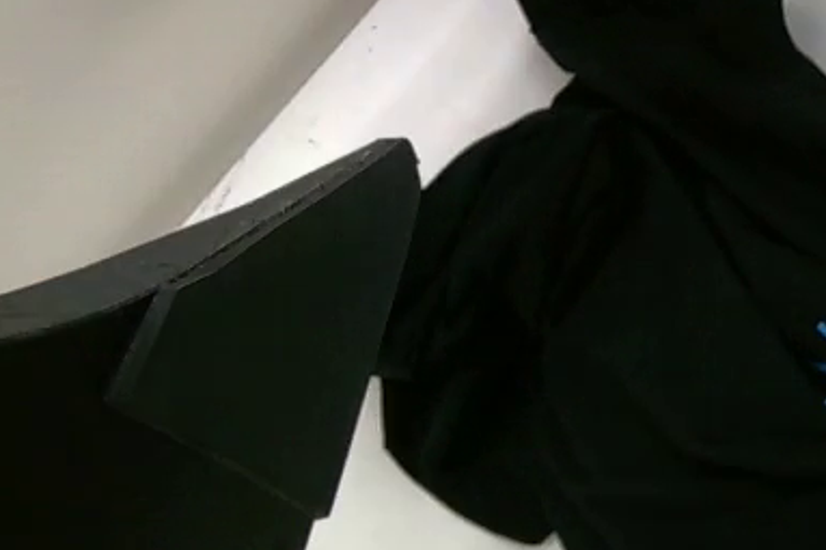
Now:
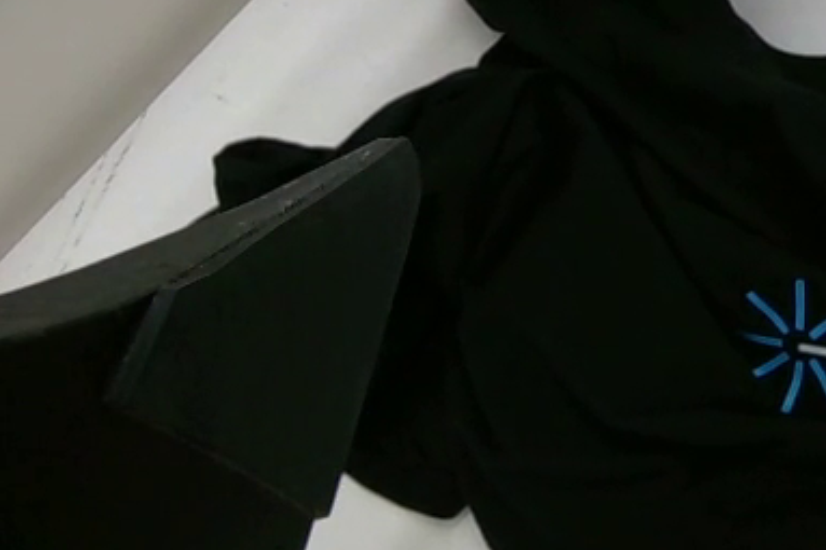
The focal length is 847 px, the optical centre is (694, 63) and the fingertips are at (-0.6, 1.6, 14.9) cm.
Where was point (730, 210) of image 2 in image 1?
[798, 243]
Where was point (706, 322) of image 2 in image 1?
[778, 353]
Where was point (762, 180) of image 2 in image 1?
out of view
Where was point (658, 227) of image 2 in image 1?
[729, 261]
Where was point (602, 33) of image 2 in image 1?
[669, 73]
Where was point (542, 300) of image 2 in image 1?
[619, 333]
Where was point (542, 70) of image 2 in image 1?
[612, 109]
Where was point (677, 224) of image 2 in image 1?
[747, 257]
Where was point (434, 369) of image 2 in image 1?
[518, 399]
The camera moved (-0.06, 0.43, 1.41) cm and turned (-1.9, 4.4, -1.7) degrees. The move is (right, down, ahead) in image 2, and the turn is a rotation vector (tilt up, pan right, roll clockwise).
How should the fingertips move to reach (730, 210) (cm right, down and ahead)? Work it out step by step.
In image 1: (798, 243)
Lens distortion: small
Without the rotation = (798, 243) rotated by (1.9, -4.4, 1.7) degrees = (727, 215)
Shift in y = 215 - 210 = 5 px, too small to triangulate
Estimated depth ≈ 34.2 cm
Right of the camera = (x - centre x) · depth / focal length = (730 - 694) · 34.2 / 847 = 1.5 cm
Down from the camera = (y - centre y) · depth / focal length = (210 - 63) · 34.2 / 847 = 5.9 cm
From the fingertips = (right, down, depth) - fingertips = (1.5, 5.9, 34.2) - (-0.6, 1.6, 14.9) = (2.1, 4.3, 19.3) cm
Between the fingers? no
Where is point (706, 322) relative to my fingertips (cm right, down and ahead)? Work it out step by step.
In image 1: (778, 353)
Lens distortion: small
Without the rotation = (778, 353) rotated by (1.9, -4.4, 1.7) degrees = (704, 322)
Shift in x = 704 - 706 = -2 px, too small to triangulate
Estimated depth ≈ 31.4 cm
Right of the camera = (x - centre x) · depth / focal length = (706 - 694) · 31.4 / 847 = 0.4 cm
Down from the camera = (y - centre y) · depth / focal length = (322 - 63) · 31.4 / 847 = 9.6 cm
From the fingertips = (right, down, depth) - fingertips = (0.4, 9.6, 31.4) - (-0.6, 1.6, 14.9) = (1.0, 8.0, 16.5) cm
Between the fingers? no
